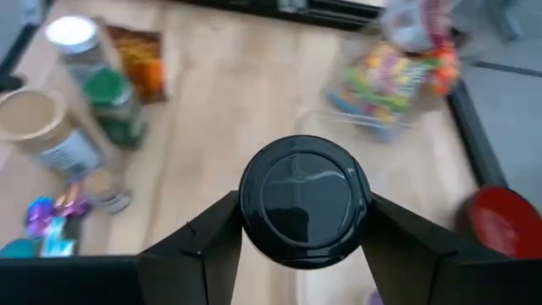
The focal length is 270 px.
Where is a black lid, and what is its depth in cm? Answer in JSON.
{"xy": [255, 222], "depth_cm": 8.9}
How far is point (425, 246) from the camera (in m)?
0.063
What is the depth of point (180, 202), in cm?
35.0
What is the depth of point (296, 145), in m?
0.097
